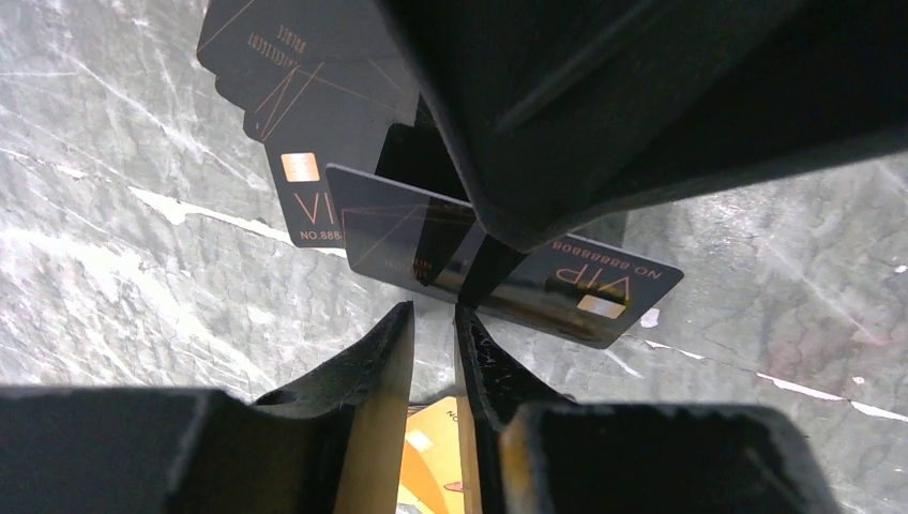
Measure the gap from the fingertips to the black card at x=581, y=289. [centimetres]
Distance is 4.9 cm.

